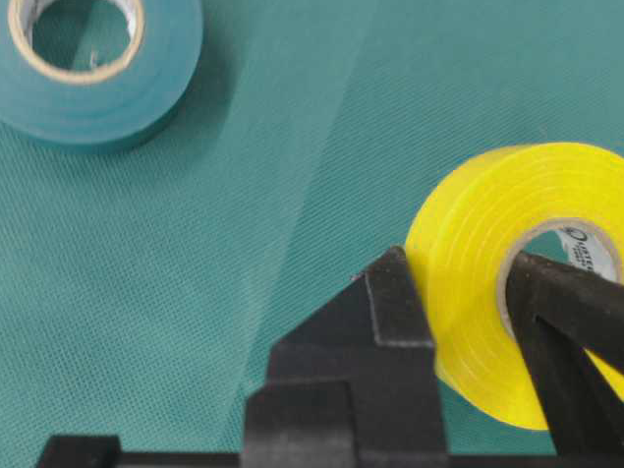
### what depth is the surface at (376,149) at
Use centimeters. Number only.
22.3

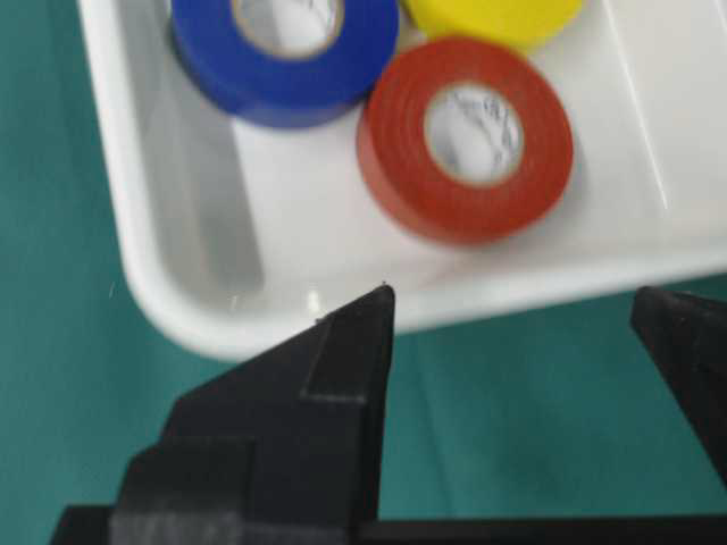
### what depth is the surface at (97,488) at
Use centimeters. Number only.
22.4

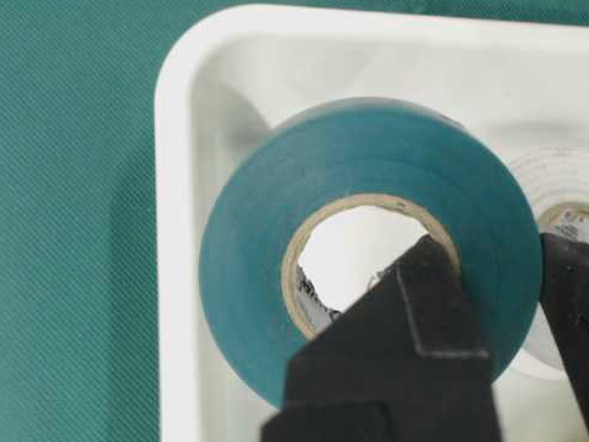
### what depth is the surface at (577,85) at
Use centimeters. Number only.
25.8

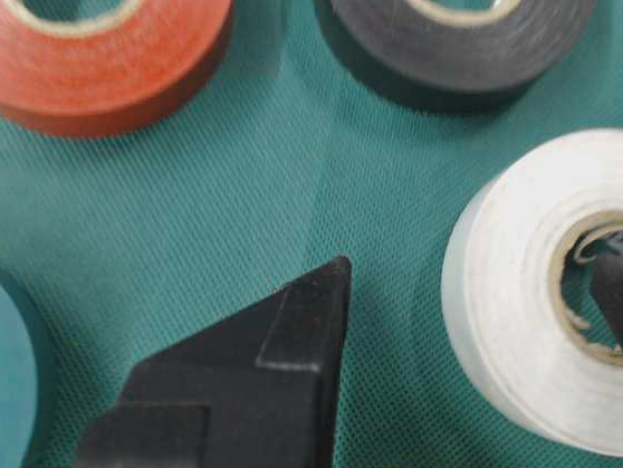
### what depth is the surface at (151,3) at
Use centimeters. Number only.
17.0

